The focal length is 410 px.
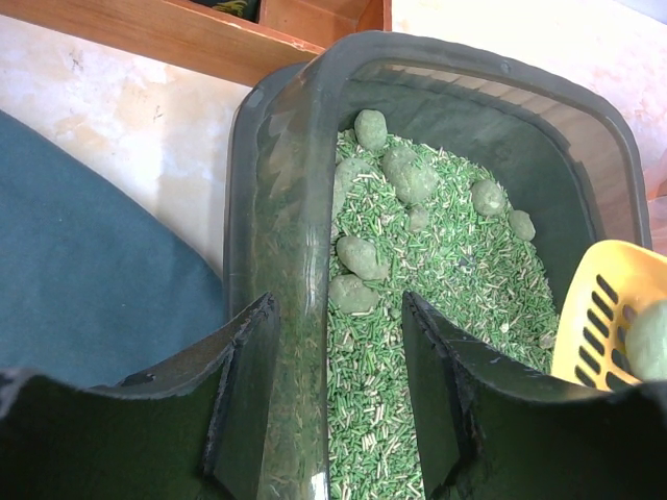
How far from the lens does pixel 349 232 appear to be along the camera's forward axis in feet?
0.77

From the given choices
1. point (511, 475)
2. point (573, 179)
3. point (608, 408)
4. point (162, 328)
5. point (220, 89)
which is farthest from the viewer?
point (573, 179)

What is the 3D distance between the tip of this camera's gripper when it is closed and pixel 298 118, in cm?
7.6

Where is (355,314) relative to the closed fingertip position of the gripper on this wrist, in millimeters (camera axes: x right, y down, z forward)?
(8, 16, 75)

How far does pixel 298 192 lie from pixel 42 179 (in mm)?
123

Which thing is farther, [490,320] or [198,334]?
[490,320]

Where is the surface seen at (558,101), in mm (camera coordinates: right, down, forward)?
(122, -83, 225)

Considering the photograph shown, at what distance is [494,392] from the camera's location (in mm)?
62

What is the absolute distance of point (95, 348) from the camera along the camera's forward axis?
18.1cm

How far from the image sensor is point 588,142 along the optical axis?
0.26m

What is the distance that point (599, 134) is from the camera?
0.809 feet

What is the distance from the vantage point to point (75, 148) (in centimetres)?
22.0

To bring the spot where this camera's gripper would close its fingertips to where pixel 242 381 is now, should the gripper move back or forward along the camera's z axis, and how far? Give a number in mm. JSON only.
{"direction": "back", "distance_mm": 55}

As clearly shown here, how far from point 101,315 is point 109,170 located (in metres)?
0.09

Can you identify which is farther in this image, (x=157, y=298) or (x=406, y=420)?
(x=406, y=420)

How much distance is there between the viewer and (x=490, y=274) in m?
0.30

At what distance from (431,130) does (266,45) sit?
0.13 meters

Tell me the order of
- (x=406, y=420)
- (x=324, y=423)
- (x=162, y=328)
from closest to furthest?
(x=324, y=423) < (x=162, y=328) < (x=406, y=420)

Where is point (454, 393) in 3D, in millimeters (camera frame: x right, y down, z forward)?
(23, 28, 80)

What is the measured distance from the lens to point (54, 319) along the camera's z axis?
0.17 metres

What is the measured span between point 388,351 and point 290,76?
6.19 inches

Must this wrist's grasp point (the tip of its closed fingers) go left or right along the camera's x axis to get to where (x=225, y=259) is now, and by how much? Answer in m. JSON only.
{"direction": "left", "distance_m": 0.052}

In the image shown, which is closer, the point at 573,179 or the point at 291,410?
the point at 291,410

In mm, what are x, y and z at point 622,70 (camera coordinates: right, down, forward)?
(351, -223, 498)

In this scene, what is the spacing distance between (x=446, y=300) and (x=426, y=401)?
172mm

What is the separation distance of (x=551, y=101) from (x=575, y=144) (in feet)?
0.21

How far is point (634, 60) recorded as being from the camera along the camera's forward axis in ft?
1.70
